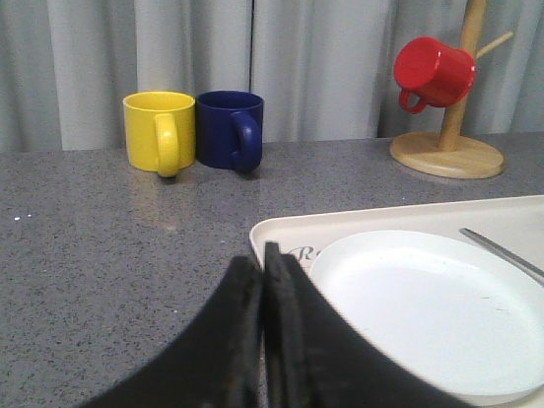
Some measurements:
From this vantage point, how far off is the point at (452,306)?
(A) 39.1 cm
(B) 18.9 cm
A
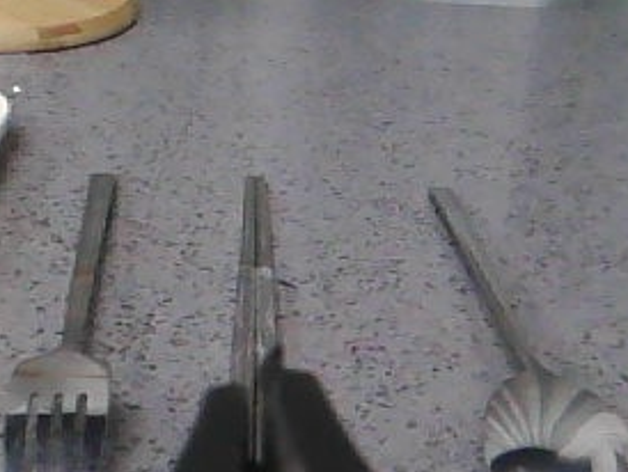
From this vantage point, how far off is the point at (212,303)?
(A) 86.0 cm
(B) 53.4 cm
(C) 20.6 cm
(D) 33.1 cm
D
